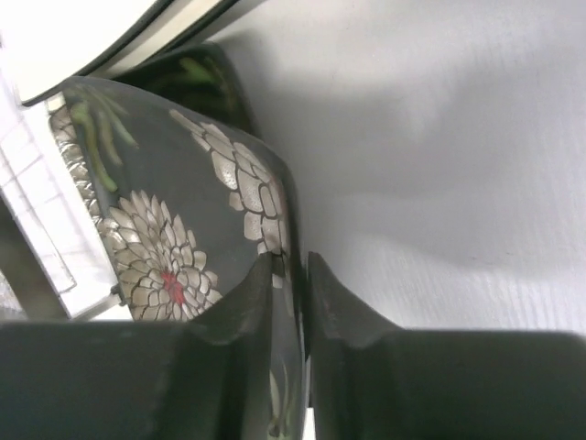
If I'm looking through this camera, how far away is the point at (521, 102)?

Around 0.109 meters

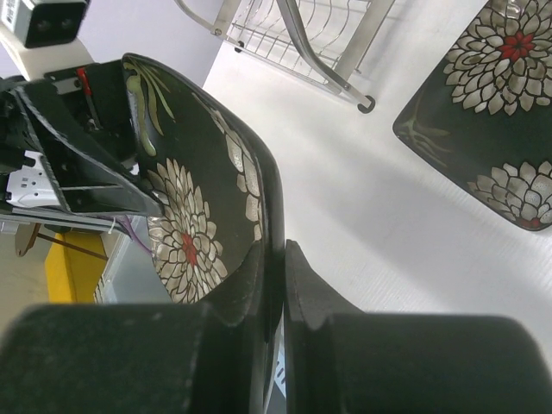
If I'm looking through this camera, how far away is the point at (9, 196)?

Around 0.462 meters

